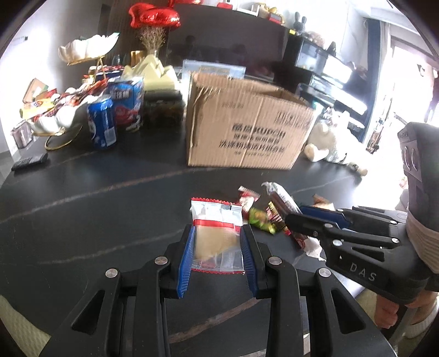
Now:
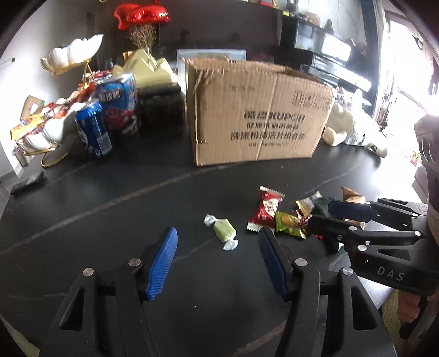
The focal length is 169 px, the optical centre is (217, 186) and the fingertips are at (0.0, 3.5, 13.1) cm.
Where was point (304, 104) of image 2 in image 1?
[286, 122]
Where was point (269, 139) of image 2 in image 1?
[252, 150]
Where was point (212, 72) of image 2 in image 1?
[211, 90]
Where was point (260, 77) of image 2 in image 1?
[249, 97]
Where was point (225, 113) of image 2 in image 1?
[217, 125]
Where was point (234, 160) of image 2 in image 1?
[220, 164]
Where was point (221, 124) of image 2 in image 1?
[212, 133]
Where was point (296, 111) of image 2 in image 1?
[278, 128]
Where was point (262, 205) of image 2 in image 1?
[239, 201]
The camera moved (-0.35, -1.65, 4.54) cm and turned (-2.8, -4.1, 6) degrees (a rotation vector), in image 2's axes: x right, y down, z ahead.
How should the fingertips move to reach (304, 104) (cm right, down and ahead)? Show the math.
Same point in image 1: (286, 122)
Lens distortion: too large to triangulate
Depth ≈ 20.4 cm
Right of the camera ≈ 12.9 cm
Down from the camera ≈ -12.2 cm
From the fingertips = (right, down, depth) − fingertips = (12.9, -12.2, 20.4) − (0.0, 3.5, 13.1) = (12.9, -15.7, 7.3) cm
Between the fingers? no
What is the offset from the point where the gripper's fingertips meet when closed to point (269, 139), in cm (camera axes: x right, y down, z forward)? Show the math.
Same point in image 1: (252, 150)
Lens distortion: small
With the camera's turn undone = (252, 150) rotated by (2.8, 4.1, -6) degrees = (261, 136)
Shift in x = 261 − 269 = -8 px, too small to triangulate
Depth ≈ 24.8 cm
Right of the camera ≈ 8.1 cm
Down from the camera ≈ -7.3 cm
From the fingertips = (right, down, depth) − fingertips = (8.1, -7.3, 24.8) − (0.0, 3.5, 13.1) = (8.1, -10.8, 11.7) cm
Between the fingers? no
